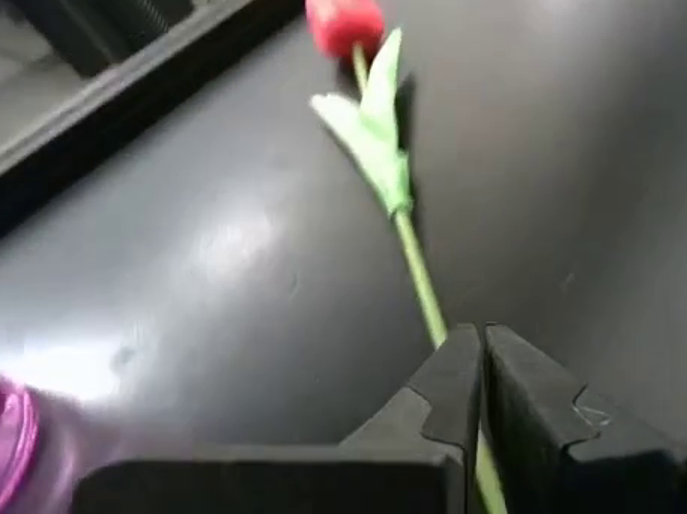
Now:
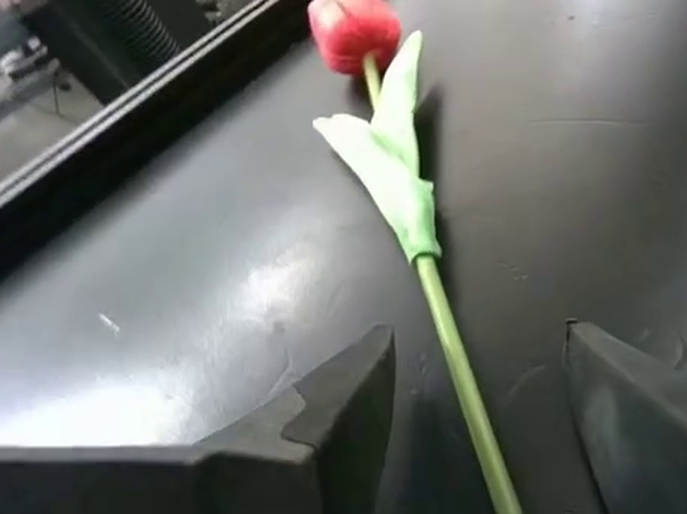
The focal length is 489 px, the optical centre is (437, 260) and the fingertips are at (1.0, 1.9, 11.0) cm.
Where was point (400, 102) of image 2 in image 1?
[384, 92]
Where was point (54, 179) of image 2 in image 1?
[56, 144]
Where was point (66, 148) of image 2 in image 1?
[65, 117]
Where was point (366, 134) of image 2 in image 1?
[356, 116]
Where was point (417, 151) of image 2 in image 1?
[396, 129]
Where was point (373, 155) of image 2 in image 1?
[362, 134]
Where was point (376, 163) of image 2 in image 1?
[365, 140]
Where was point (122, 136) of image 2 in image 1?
[122, 106]
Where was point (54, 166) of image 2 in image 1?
[56, 134]
